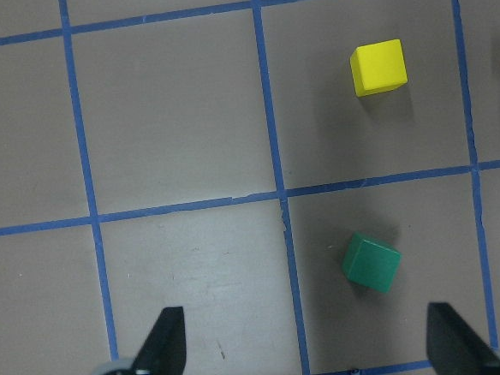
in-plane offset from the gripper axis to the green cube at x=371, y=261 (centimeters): 9.6 to the right, 7.6 down
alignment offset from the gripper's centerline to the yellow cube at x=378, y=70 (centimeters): 10.3 to the right, 13.6 up
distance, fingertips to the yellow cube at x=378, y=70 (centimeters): 34.3
